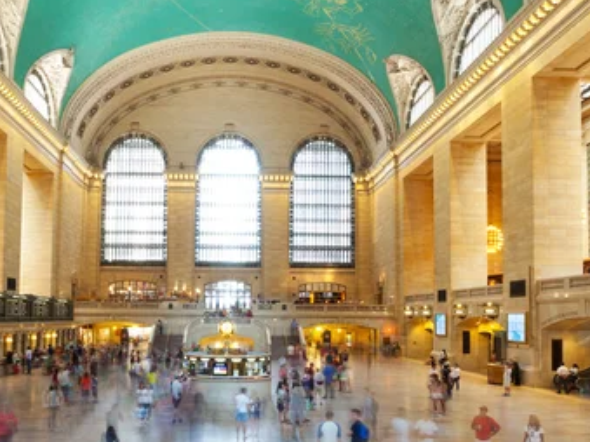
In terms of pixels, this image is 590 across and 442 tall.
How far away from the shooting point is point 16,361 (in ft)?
86.6

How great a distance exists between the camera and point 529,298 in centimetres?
2470

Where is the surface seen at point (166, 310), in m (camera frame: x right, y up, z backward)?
(-7.09, -4.93, -40.34)

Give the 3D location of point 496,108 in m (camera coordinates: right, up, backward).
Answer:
(7.58, 4.23, -29.06)

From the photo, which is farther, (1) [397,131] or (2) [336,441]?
(1) [397,131]

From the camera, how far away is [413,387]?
23486 mm

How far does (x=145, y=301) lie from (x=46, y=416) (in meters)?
26.3

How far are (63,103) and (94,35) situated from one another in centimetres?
529

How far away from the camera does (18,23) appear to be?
30016 mm

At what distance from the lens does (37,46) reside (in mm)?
32647

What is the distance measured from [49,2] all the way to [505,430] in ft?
82.3

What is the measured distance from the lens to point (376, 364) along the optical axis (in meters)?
33.8

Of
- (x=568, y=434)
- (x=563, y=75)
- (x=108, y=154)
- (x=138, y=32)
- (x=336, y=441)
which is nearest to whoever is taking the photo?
(x=336, y=441)

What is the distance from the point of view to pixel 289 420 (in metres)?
14.7

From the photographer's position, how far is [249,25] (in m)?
41.2

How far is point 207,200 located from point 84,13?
1950 centimetres

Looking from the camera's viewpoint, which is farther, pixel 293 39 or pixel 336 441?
pixel 293 39

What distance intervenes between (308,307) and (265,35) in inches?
613

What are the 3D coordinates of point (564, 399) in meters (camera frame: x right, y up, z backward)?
(7.34, -4.89, -20.95)

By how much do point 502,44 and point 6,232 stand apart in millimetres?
20988

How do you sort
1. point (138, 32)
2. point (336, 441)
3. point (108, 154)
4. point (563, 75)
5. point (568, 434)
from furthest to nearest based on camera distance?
point (108, 154), point (138, 32), point (563, 75), point (568, 434), point (336, 441)

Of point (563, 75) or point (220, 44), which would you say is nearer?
point (563, 75)

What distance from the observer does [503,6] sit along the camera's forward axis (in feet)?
89.1
